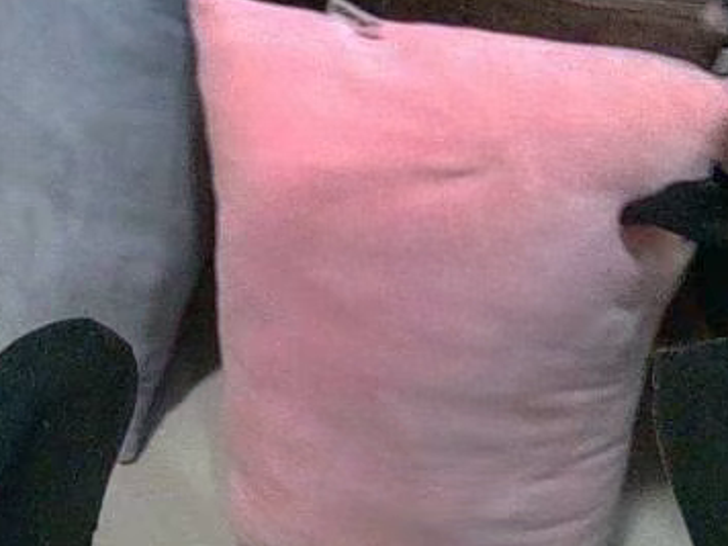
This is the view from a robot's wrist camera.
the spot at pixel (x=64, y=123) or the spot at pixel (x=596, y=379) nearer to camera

spot at pixel (x=596, y=379)

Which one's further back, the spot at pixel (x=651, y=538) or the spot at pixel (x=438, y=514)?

spot at pixel (x=651, y=538)

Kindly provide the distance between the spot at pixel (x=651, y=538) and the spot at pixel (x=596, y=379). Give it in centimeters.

25.8

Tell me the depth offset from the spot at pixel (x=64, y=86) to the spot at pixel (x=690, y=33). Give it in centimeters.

-10.0

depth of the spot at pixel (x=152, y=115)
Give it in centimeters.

48.1

